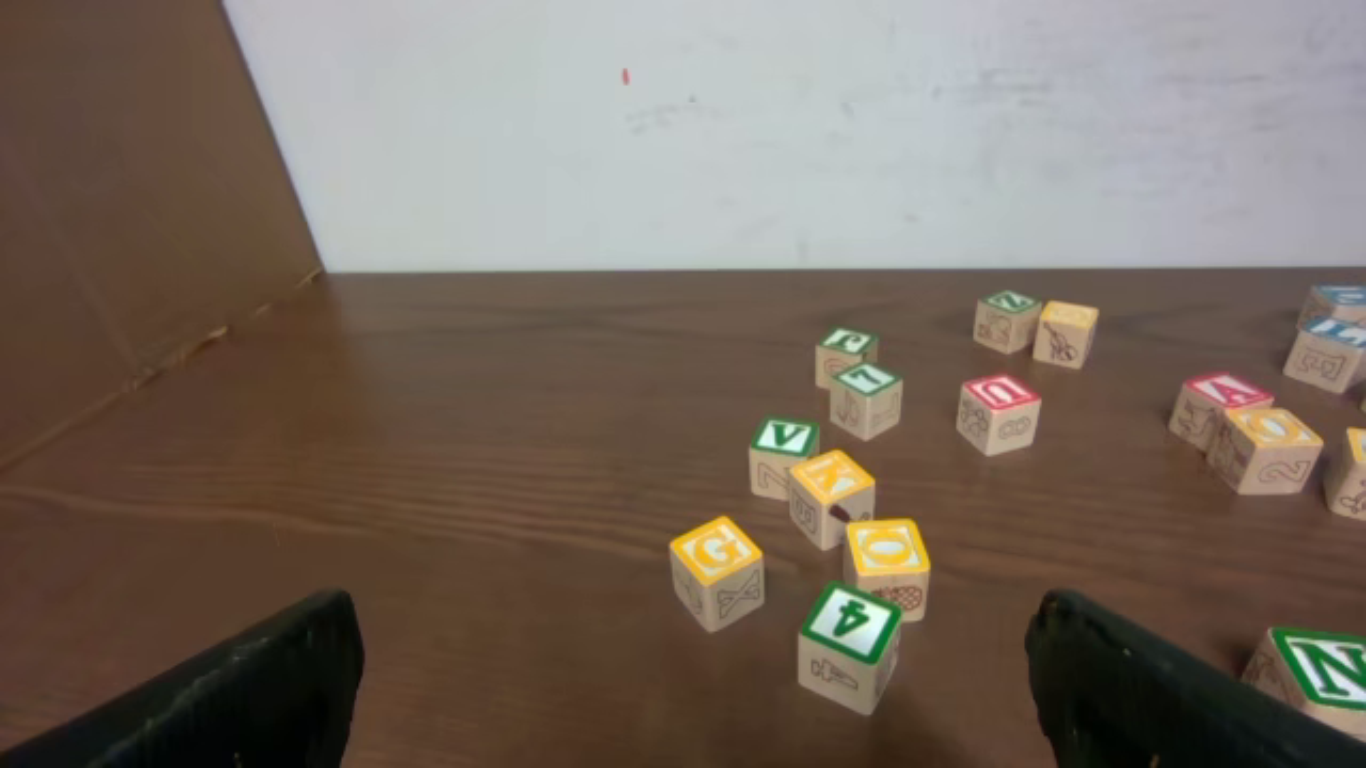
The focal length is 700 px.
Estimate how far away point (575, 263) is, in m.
0.653
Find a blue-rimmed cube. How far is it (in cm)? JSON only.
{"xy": [846, 348], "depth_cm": 42.4}
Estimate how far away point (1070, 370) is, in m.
0.438
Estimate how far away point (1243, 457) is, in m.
0.327
